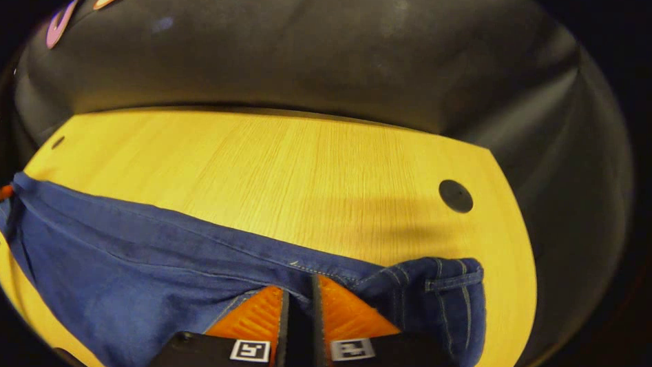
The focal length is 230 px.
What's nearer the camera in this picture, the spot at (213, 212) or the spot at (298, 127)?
spot at (213, 212)

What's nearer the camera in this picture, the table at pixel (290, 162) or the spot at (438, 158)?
table at pixel (290, 162)

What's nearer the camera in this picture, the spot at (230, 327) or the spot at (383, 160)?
spot at (230, 327)

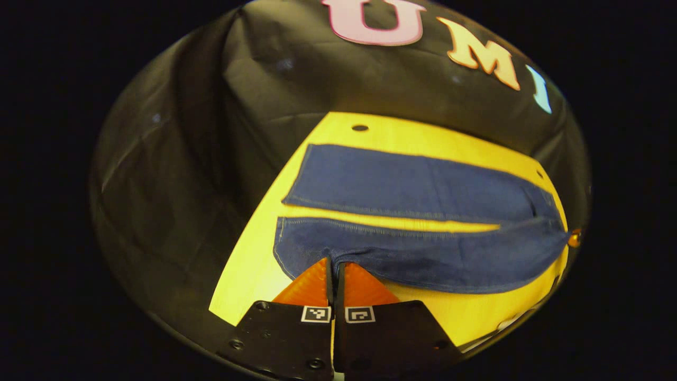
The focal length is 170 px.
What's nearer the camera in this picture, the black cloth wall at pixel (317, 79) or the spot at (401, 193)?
spot at (401, 193)

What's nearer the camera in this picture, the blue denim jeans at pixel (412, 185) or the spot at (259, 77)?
blue denim jeans at pixel (412, 185)

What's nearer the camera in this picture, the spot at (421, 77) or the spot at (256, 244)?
spot at (256, 244)

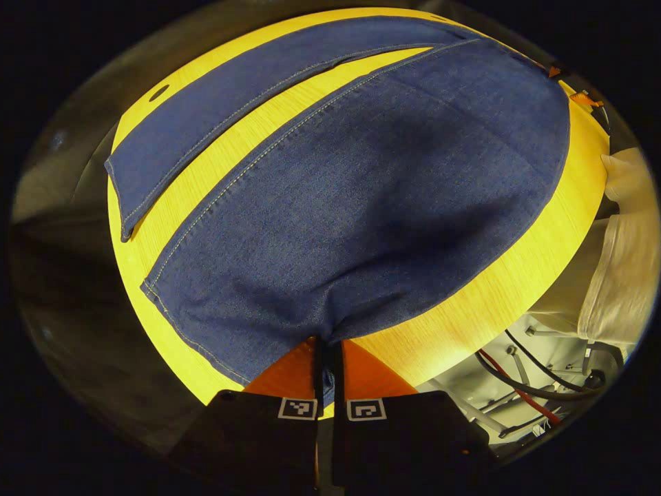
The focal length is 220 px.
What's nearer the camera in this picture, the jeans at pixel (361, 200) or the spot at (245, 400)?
spot at (245, 400)

